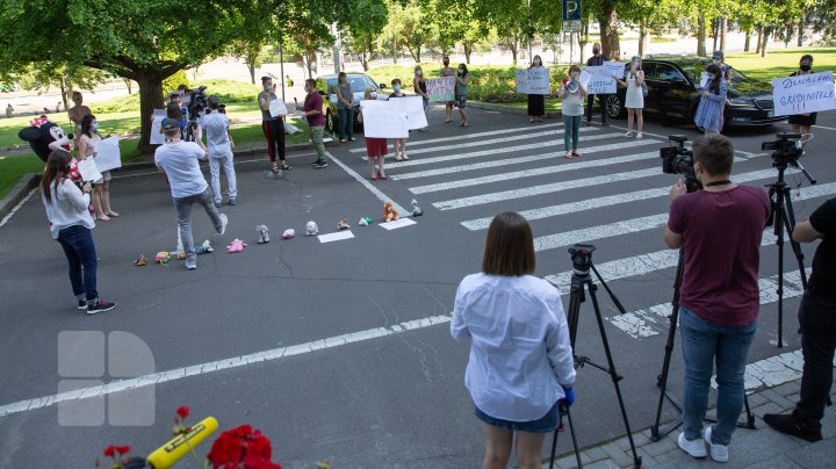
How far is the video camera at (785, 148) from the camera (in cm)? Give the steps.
Edge pixels: (761, 149), (803, 149)
Actual size ≈ 34.6 cm
Size in the image = 803 - 761 = 42 px
Focal length ≈ 650 px
Distance = focal length · actual size / size in the image = 650 · 34.6 / 42 = 535.5 cm
